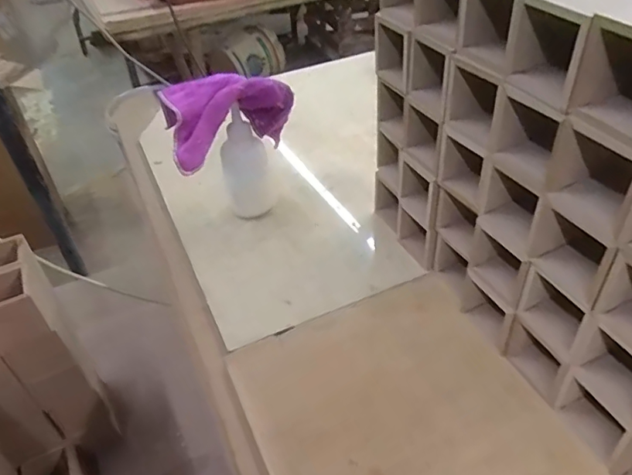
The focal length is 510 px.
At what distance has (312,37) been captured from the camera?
9.153 feet

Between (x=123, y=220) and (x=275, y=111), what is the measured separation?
4.250 feet

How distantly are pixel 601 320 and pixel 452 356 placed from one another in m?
0.16

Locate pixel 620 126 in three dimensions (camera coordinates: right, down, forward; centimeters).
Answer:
(18.8, -6.8, 31.7)

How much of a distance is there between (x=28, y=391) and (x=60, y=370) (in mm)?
46

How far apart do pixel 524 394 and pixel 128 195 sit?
1556mm

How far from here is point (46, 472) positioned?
64.7 cm

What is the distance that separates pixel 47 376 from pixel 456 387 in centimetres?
47.1

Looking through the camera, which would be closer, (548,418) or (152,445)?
(548,418)

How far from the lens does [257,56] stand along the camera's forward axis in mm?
2481

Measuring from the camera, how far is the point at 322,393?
455 mm

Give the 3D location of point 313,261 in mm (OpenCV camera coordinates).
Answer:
(-3, 28, 590)

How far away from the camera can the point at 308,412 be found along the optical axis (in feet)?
1.45

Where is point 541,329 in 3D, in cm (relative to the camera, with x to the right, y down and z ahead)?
(18.7, 7.6, 42.2)

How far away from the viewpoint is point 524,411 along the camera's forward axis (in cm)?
43.2

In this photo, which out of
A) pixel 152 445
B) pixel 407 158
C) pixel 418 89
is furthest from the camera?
pixel 152 445

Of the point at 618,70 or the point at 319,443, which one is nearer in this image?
the point at 618,70

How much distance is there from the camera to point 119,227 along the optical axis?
5.610ft

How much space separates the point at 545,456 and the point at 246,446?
0.796 feet

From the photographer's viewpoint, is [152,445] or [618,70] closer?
[618,70]

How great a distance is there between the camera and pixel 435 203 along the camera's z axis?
0.50 metres

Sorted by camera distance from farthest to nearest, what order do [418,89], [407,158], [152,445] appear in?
[152,445] > [407,158] > [418,89]

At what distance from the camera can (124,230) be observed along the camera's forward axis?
1.67 m
